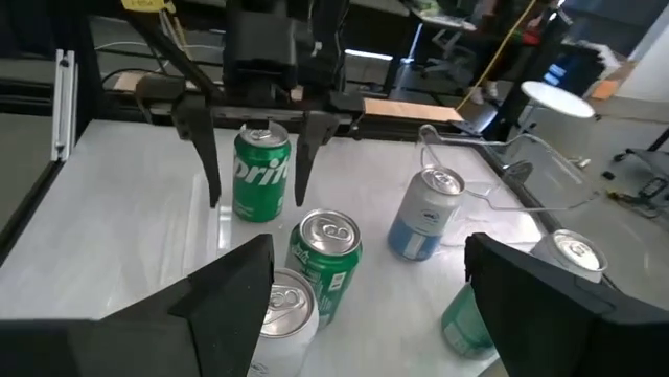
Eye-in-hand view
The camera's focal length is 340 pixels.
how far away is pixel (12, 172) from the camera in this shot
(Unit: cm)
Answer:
around 42.1 cm
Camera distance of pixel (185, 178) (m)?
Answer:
around 0.478 m
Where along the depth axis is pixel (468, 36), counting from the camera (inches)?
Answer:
around 107.4 in
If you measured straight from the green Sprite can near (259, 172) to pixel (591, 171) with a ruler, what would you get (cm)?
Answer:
around 330.2 cm
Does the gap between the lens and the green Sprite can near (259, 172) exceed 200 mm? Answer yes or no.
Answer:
yes
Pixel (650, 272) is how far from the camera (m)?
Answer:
around 2.022 m
